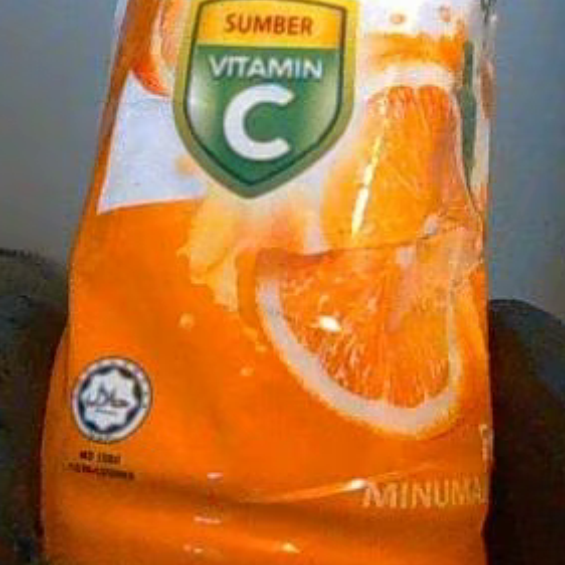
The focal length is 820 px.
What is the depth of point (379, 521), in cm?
7.3
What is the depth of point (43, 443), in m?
0.079
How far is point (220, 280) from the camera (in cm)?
7.7
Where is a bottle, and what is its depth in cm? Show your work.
Pixel: (282, 200)
Endpoints: (86, 202), (484, 236)
Span in pixels = sqrt((484 - 86)^2 + (236 - 202)^2) = 399 px
True span: about 4.1 cm
Depth = focal length * true span / span in pixels = 820 * 4.1 / 399 = 8.4 cm
